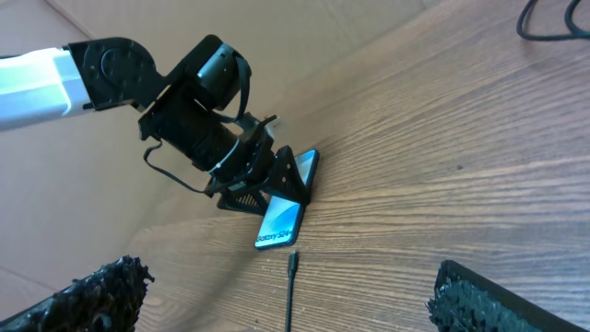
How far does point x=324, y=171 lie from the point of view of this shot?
41.6 centimeters
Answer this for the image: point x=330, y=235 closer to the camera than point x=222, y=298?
Yes
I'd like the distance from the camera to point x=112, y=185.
92.9 centimeters
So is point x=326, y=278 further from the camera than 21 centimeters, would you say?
Yes
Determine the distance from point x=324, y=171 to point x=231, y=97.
15.9 centimeters
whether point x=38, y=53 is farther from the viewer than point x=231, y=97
No
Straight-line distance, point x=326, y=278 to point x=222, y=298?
17.5 centimeters
